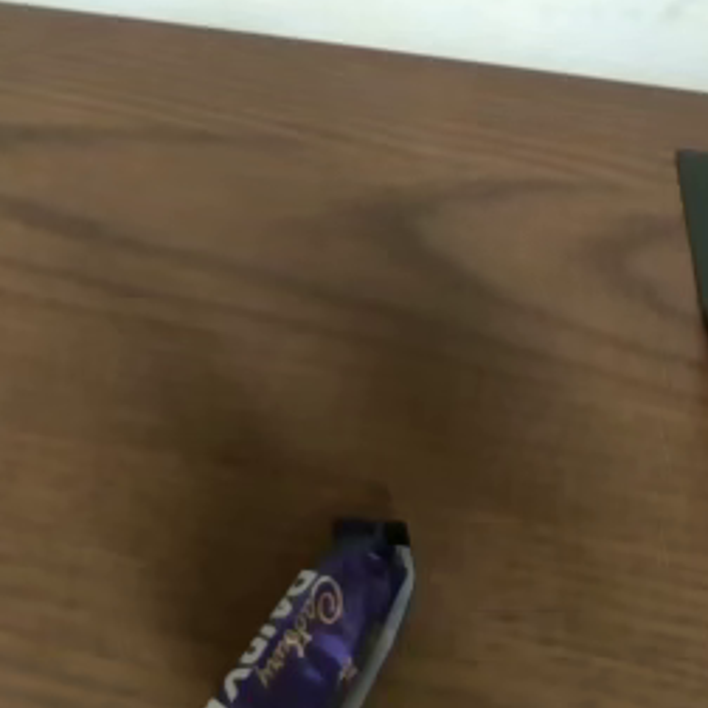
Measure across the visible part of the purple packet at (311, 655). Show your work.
Physical span ≈ 3.3 cm
Edge pixels: (260, 630), (368, 684)
Span in pixels = √((368 - 260)² + (684 - 630)²) = 121 px
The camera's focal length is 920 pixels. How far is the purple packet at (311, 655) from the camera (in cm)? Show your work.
Depth = focal length · physical span / span in pixels = 920 · 3.3 / 121 = 25.1 cm
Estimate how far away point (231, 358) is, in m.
0.324
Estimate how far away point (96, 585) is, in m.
0.277
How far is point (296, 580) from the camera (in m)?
0.279
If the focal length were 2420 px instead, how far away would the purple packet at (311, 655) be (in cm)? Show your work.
Depth = focal length · physical span / span in pixels = 2420 · 3.3 / 121 = 66.0 cm
